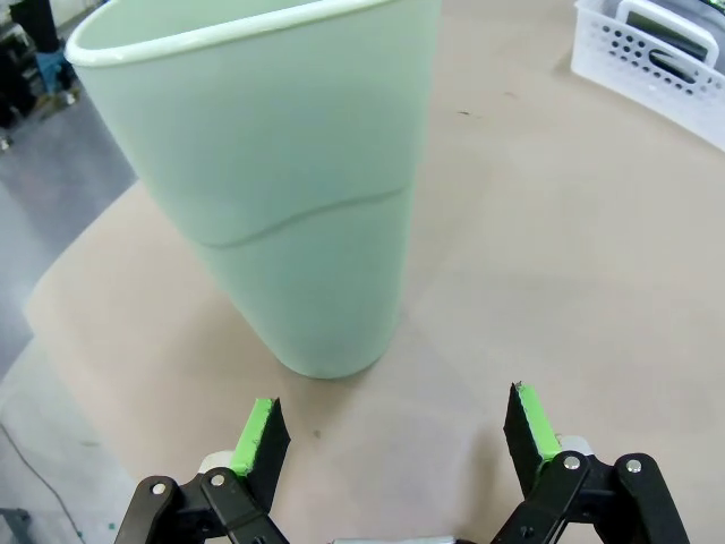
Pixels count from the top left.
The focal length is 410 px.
What depth does the camera see pixel 432,424 at? [centimeters] Roughly is fine.
About 17 cm
distance from camera to the cup at 283,180? [centimeters] Roughly is fine.
About 8 cm
How far would I have to move to get from pixel 536,159 to the cup at 283,180 in a straight line? [centimeters] Roughly is fine.
About 24 cm
Check which of pixel 338,456 and pixel 617,303 is farther from the camera.
Pixel 617,303
